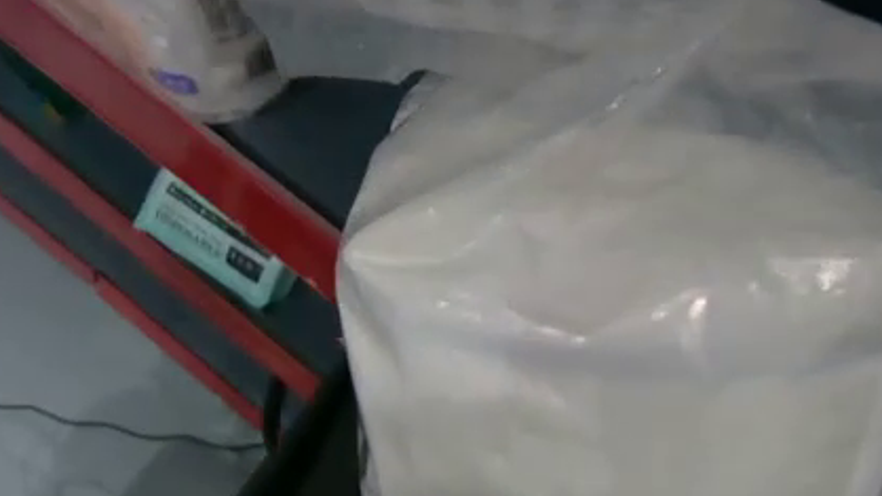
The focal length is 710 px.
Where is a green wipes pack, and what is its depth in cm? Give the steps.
Location: (182, 220)
Edges: (146, 195), (285, 290)
Apparent size = √((285 - 146)² + (290 - 195)²) = 168 px
Physical size ≈ 17.5 cm
Depth = focal length × physical size / apparent size = 710 × 17.5 / 168 = 74.0 cm
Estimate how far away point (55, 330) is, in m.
1.274
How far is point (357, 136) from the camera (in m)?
0.361
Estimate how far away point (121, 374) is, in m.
1.239
